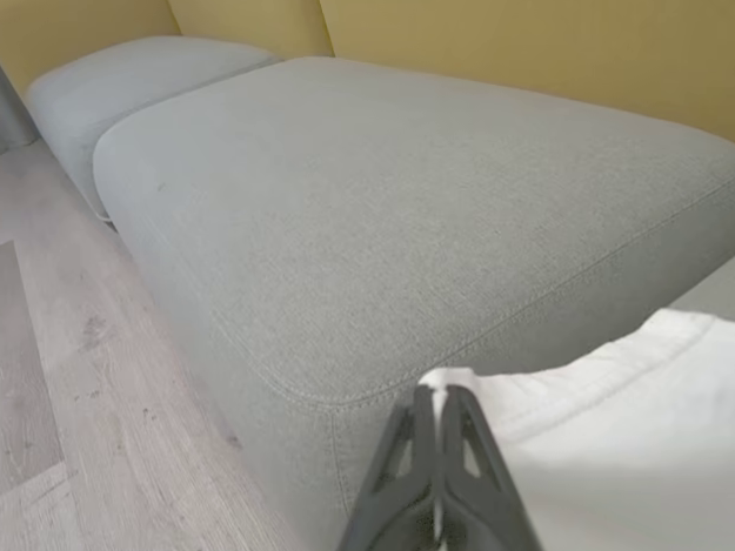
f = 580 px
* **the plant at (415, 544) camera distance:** can't see any plant
